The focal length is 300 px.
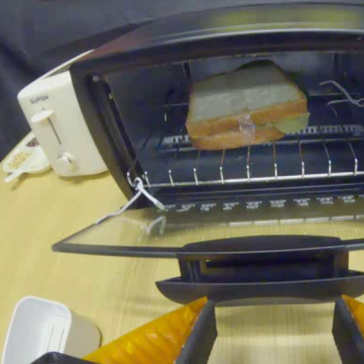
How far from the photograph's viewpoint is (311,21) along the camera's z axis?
6.64 inches

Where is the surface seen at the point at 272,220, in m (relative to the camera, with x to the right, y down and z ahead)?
(0.078, 0.040, 0.252)

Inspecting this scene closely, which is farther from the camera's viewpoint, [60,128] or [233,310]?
[60,128]

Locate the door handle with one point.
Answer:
(266, 278)

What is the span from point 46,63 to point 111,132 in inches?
22.96

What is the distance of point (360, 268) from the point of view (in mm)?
191

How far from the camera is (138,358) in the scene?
93 mm

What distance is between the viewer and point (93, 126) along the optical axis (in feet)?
0.790

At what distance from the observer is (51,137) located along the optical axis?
0.357m

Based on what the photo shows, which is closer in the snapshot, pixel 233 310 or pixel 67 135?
pixel 233 310

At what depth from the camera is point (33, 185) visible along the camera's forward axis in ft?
1.407

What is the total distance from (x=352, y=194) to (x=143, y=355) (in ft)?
0.733

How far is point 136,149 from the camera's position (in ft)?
0.911

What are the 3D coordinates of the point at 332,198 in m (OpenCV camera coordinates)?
(0.130, 0.017, 0.236)

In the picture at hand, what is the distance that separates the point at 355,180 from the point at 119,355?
245 millimetres

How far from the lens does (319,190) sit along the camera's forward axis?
0.244 metres

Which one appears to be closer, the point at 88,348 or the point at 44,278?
the point at 88,348
